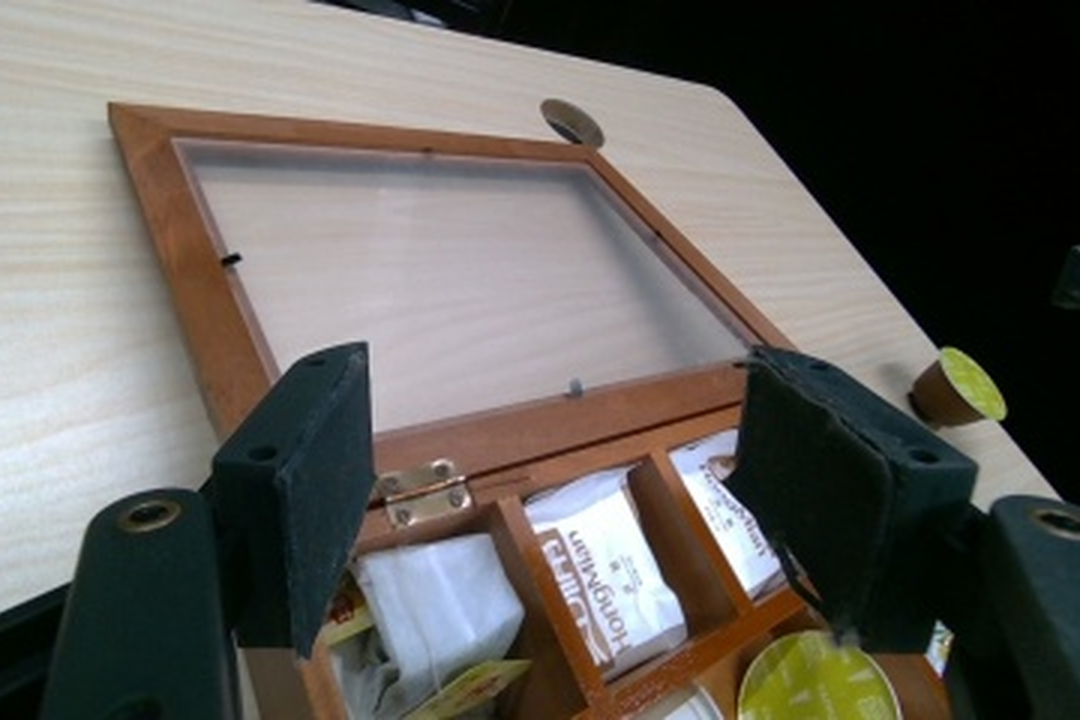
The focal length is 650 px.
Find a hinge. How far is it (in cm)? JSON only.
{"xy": [424, 490], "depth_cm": 17.4}
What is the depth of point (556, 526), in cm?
20.4
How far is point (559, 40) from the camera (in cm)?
166.4
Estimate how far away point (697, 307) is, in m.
0.355
